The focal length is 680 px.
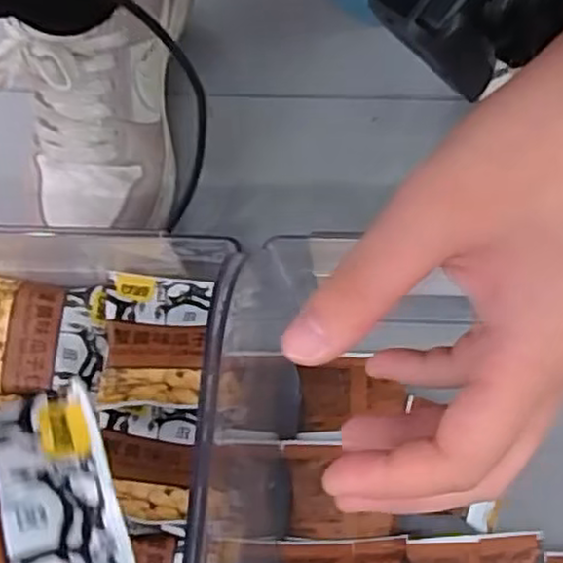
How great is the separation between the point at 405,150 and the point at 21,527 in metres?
0.364

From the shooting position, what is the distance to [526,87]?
16.4 centimetres

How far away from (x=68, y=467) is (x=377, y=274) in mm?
110

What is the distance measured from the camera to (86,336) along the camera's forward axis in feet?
1.324

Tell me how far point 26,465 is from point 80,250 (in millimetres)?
229

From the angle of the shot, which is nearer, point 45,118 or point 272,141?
point 45,118

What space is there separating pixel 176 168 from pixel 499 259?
36.1 centimetres

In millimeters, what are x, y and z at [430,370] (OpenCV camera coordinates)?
(49, 29, 218)

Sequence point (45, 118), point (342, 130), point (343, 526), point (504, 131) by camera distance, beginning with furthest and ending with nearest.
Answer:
1. point (342, 130)
2. point (45, 118)
3. point (343, 526)
4. point (504, 131)

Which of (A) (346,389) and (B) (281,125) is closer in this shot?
(A) (346,389)

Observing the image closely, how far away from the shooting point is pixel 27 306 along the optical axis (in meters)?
0.404

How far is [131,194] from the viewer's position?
0.448m

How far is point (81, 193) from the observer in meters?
0.455

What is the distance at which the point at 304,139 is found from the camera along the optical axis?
499 mm

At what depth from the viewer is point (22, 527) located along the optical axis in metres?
0.190

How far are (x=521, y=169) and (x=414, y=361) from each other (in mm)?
83

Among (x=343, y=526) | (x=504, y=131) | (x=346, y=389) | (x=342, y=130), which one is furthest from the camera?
(x=342, y=130)

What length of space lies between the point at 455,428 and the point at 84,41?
1.123 ft

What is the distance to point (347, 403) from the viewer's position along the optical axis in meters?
0.387

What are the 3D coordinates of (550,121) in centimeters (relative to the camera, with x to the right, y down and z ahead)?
(6.4, -3.8, 15.8)

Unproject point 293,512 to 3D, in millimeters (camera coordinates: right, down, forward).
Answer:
(7, 127, 366)

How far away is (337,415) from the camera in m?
0.381

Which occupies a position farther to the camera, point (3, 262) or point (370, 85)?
point (370, 85)
